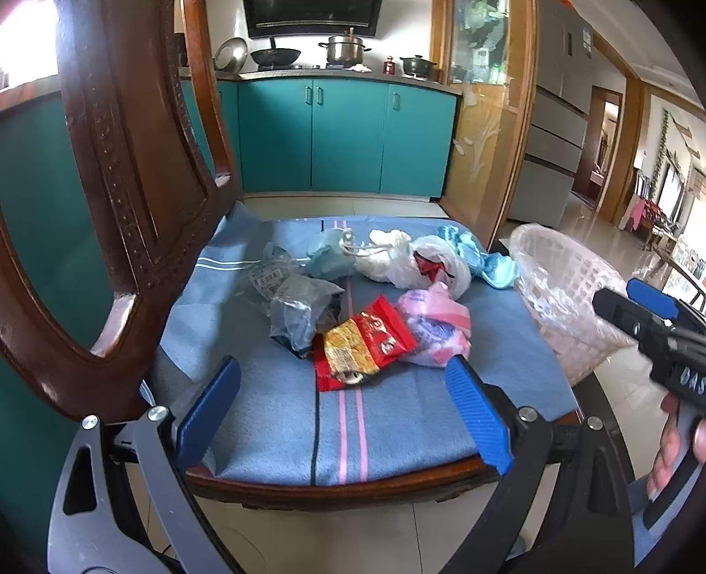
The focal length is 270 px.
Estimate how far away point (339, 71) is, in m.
1.10
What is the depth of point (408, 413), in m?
0.20
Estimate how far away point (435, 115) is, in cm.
127.9
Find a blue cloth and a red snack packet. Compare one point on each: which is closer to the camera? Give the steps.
Blue cloth: pixel (498, 270), depth ~ 32.2 cm
Red snack packet: pixel (349, 353), depth ~ 22.0 cm
Compare the depths: 22.0 < 32.2
Answer: red snack packet
